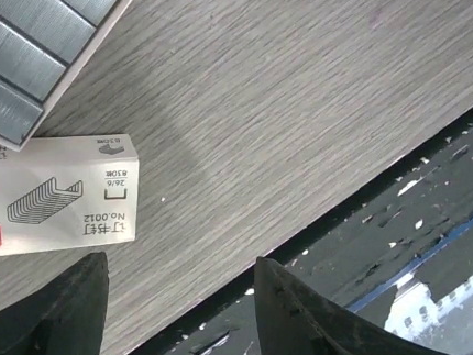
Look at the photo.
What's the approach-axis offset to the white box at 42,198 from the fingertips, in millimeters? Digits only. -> 10
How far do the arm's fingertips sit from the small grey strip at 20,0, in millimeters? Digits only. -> 86
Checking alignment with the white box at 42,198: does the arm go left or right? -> left
